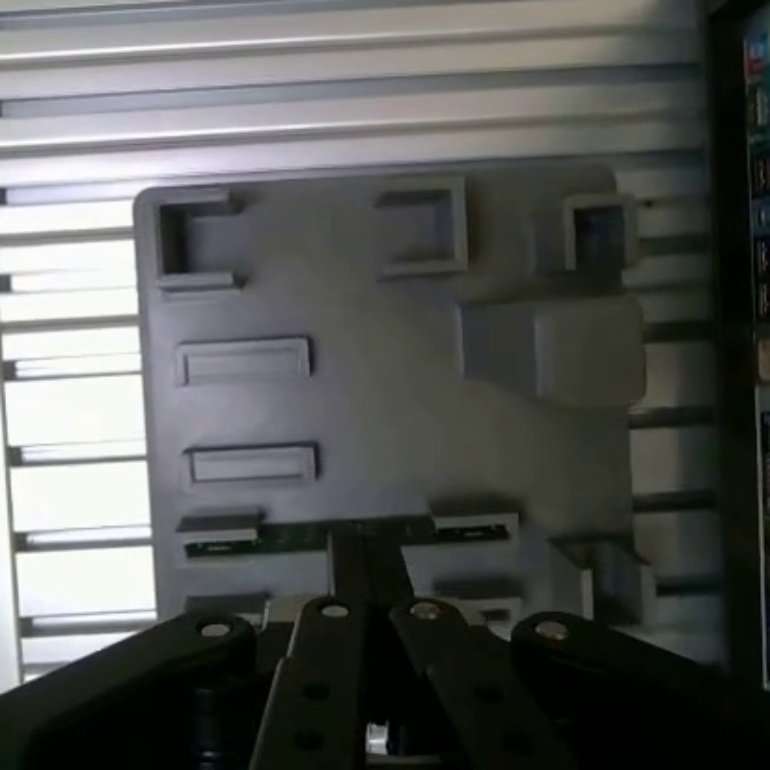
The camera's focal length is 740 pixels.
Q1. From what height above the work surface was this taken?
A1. It's 33.6cm up.

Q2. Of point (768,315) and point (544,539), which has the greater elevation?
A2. Point (768,315) is higher.

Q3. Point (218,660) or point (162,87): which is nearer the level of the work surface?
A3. It's point (162,87).

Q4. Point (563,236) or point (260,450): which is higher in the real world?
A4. Point (563,236) is higher.

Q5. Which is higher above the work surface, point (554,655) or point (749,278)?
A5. Point (554,655) is higher.

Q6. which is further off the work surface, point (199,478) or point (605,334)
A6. It's point (605,334).

